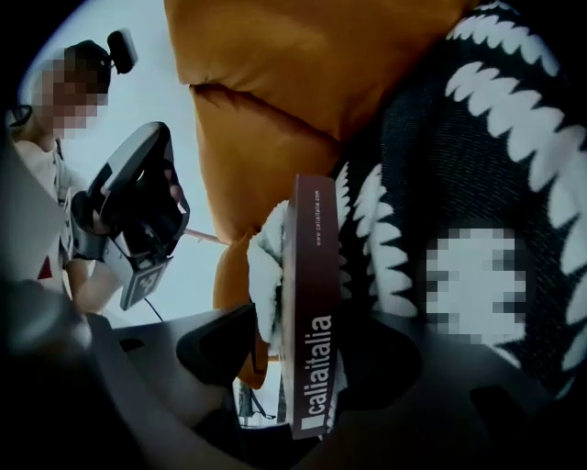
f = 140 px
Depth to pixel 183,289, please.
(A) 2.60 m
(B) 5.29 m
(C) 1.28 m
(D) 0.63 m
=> (C) 1.28 m
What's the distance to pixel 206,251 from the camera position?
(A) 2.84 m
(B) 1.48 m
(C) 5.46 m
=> (B) 1.48 m
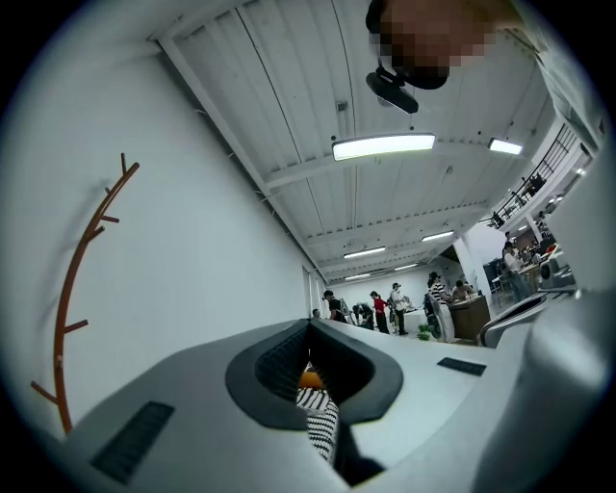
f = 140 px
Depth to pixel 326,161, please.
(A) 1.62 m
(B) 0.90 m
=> (A) 1.62 m
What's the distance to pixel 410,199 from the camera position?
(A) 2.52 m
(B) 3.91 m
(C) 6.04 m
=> (A) 2.52 m
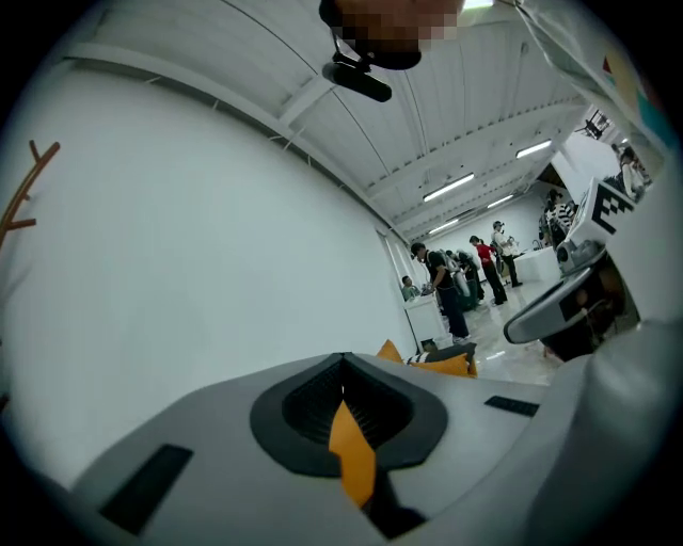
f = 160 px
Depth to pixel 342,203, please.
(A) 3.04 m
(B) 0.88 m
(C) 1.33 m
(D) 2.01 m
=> (D) 2.01 m
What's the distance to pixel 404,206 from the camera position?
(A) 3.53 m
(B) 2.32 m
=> (A) 3.53 m
